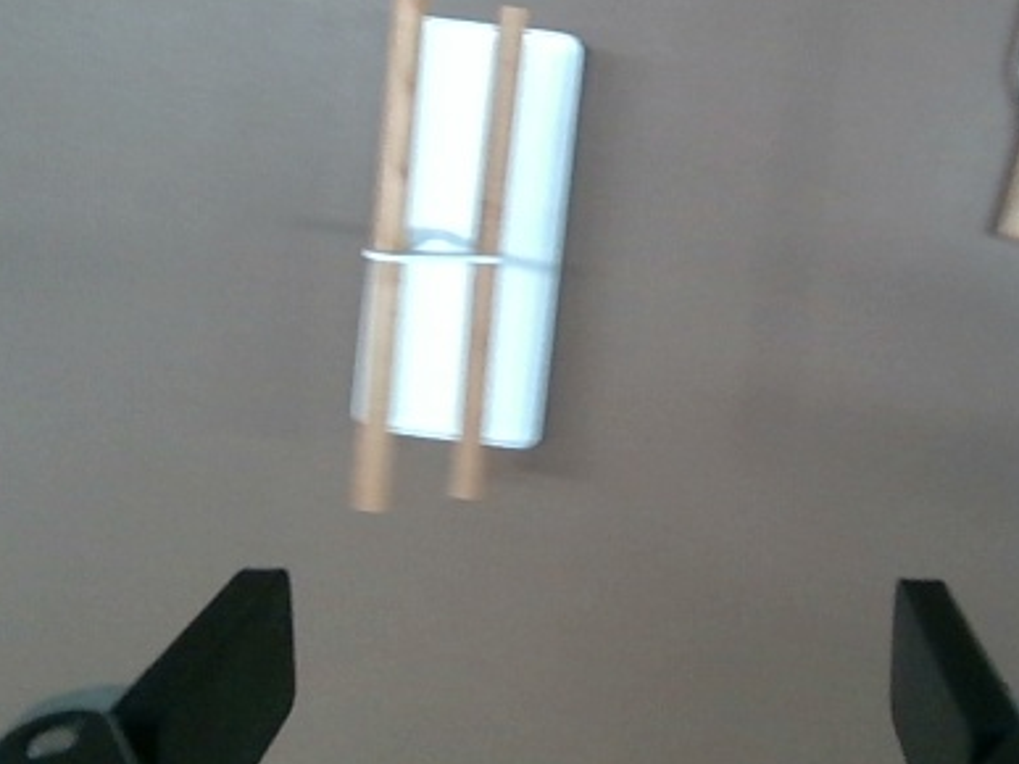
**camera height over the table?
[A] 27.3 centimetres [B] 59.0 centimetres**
B

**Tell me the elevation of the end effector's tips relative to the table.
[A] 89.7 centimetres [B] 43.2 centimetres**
B

